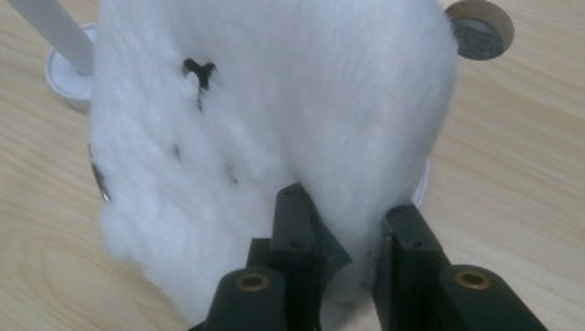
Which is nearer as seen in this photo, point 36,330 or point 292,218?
point 292,218

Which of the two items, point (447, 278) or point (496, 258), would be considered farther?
point (496, 258)

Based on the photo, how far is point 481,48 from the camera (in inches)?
10.93

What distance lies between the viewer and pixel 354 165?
0.086 m

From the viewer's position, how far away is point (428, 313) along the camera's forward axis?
0.250ft

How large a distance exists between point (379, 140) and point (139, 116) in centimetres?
8.3

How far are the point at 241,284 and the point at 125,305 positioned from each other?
0.195 metres

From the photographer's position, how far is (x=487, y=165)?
24.8cm

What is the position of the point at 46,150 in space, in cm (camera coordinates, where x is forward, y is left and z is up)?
(27.0, 16.0, 1.0)

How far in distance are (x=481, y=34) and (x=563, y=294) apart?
173 mm

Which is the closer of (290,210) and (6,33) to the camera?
(290,210)

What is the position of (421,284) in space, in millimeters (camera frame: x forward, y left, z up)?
(76, -24, -23)

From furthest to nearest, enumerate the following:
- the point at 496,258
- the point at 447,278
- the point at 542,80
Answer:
1. the point at 542,80
2. the point at 496,258
3. the point at 447,278

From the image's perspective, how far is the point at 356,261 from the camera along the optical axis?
0.091 meters

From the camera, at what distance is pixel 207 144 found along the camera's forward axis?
0.115m

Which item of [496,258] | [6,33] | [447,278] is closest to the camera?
[447,278]

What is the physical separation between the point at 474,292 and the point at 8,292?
0.269 meters

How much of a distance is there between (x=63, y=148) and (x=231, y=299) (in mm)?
248

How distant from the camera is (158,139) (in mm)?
129

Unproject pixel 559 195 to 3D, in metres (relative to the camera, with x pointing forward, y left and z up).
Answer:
(0.239, -0.158, -0.018)

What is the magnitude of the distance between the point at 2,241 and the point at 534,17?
0.372 metres

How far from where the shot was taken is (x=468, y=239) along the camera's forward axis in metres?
0.234

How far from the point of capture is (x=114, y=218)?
0.153 metres
